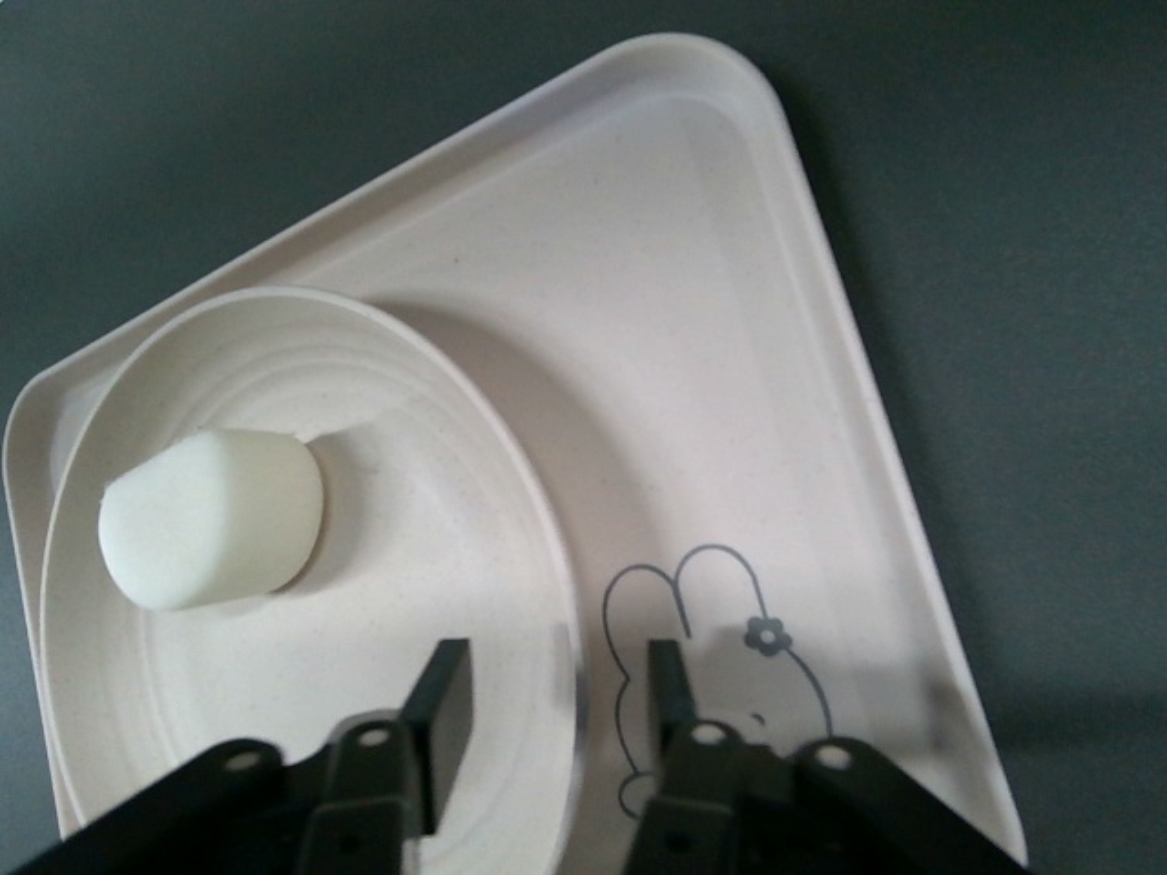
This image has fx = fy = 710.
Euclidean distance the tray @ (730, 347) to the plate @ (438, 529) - 9.4 centimetres
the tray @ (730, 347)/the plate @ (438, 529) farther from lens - The plate
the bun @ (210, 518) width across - 6.1 centimetres
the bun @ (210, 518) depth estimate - 18.0 centimetres
